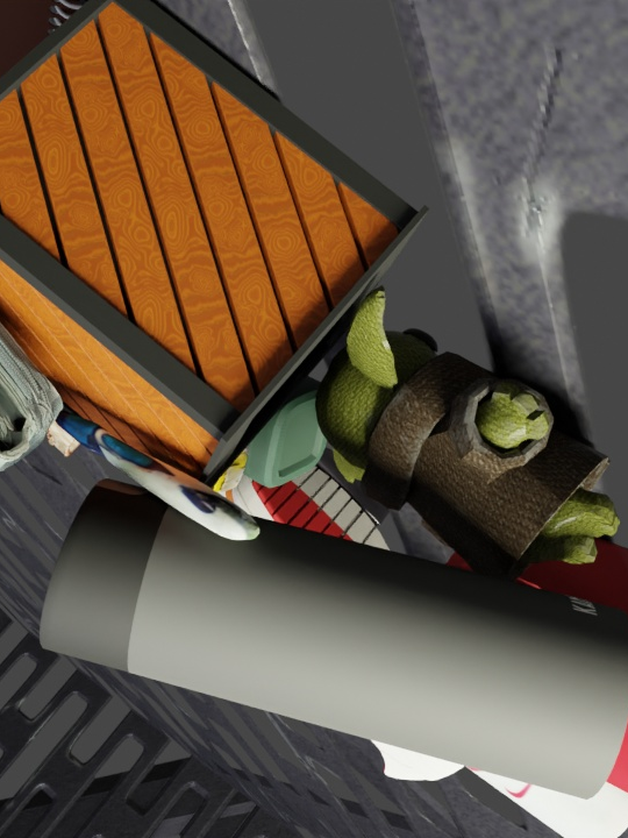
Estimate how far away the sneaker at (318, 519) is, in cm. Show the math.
Opposite edges: (288, 484), (452, 775)
Real size across the view ≈ 21.6 cm
Apparent size = √((452 - 288)² + (775 - 484)²) = 334 px
Focal length ≈ 1070 px
Depth = focal length × real size / apparent size = 1070 × 21.6 / 334 = 69.2 cm
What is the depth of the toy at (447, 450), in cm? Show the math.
Opposite edges: (338, 354), (608, 538)
Real size across the view ≈ 15.8 cm
Apparent size = √((608 - 338)² + (538 - 354)²) = 327 px
Depth = focal length × real size / apparent size = 1070 × 15.8 / 327 = 51.7 cm
